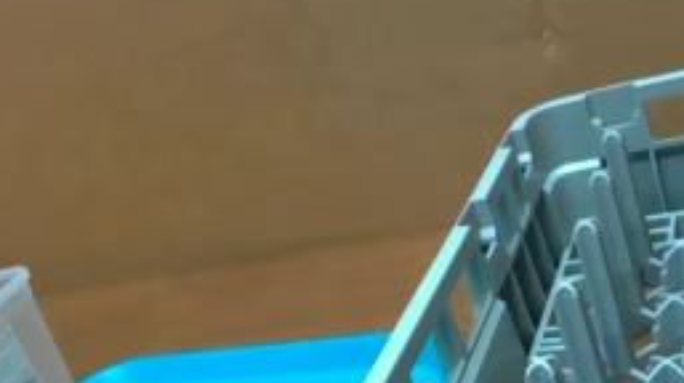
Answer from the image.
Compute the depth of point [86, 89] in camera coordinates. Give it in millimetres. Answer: The depth is 761 mm.
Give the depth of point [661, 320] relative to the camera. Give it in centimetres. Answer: Close to 40.2 cm.
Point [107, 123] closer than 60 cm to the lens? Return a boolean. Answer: False
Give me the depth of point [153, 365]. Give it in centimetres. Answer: 59.5 cm, roughly.
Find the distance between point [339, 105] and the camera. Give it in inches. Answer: Depth: 26.2 in.
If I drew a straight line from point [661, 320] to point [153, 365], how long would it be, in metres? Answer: It comes to 0.347 m.
